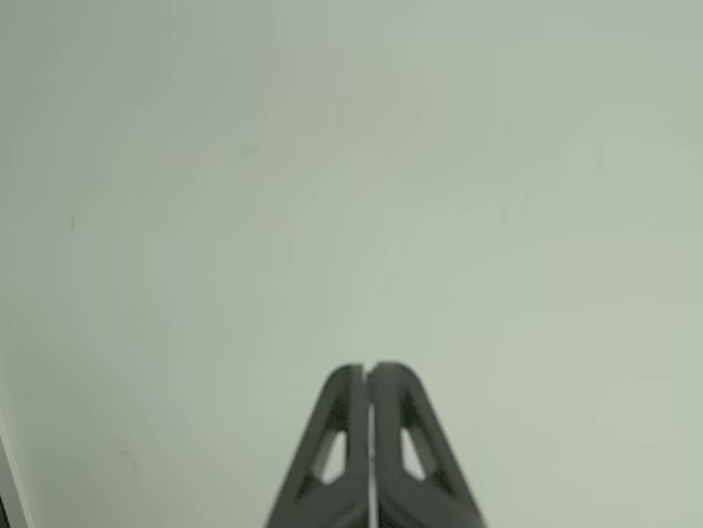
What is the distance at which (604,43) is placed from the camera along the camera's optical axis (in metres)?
0.614

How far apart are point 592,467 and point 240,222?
1.544ft

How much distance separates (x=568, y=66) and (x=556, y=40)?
0.023m

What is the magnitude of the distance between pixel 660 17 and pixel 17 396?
73.7cm

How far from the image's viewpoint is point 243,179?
677mm

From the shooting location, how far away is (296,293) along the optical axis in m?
0.723

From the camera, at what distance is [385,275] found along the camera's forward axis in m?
0.710

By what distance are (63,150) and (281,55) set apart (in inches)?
8.71

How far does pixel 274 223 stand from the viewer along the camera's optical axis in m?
0.693

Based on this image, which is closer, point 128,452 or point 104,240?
point 104,240

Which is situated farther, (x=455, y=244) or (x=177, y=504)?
(x=177, y=504)

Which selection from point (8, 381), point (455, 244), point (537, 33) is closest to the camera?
point (537, 33)

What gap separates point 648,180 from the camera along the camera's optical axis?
65.8 centimetres

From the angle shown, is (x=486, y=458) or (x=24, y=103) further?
(x=486, y=458)

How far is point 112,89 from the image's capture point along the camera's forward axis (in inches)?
25.55

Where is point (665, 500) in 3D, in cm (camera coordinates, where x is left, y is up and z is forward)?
(-36.0, -27.1, 80.5)

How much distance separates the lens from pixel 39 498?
0.856m

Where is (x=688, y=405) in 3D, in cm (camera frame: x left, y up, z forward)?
(-35.8, -14.9, 75.2)

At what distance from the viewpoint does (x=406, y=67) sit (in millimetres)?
630

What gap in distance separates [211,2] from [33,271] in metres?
0.322

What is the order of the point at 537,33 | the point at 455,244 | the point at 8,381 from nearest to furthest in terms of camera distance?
the point at 537,33 < the point at 455,244 < the point at 8,381

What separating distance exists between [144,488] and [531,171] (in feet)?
1.852

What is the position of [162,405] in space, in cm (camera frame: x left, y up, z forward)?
(20.7, -15.5, 78.8)
